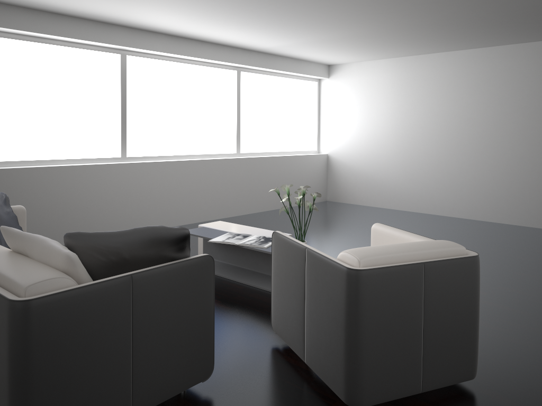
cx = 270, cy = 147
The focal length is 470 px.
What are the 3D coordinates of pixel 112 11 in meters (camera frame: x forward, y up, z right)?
(4.85, 1.42, -1.65)

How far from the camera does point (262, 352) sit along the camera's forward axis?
2.64 meters

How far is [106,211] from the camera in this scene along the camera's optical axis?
5.45 m

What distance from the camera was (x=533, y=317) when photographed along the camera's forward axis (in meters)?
3.18

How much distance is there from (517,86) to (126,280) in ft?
20.2

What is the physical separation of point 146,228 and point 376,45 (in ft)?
17.3

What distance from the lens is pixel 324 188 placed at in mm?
8552

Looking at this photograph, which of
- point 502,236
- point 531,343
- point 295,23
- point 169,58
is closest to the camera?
point 531,343

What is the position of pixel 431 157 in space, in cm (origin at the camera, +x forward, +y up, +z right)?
(726, -17, 249)

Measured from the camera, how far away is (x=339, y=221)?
663 cm

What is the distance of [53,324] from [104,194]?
12.9 feet

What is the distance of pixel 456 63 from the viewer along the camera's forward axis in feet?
22.9

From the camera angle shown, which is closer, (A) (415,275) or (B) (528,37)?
(A) (415,275)

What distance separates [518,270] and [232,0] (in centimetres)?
366

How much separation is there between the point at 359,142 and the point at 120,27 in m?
4.44

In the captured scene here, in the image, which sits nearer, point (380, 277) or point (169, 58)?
point (380, 277)

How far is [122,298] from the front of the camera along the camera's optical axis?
1.88 meters

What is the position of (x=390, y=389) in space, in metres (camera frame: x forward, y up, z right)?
(2.07, -1.08, 0.53)

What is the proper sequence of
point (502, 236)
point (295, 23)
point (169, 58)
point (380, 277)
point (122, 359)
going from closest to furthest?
point (122, 359) < point (380, 277) < point (295, 23) < point (502, 236) < point (169, 58)

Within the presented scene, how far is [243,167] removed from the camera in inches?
277

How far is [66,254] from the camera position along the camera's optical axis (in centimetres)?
183

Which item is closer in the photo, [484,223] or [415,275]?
[415,275]

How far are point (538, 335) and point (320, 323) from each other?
1.60 m
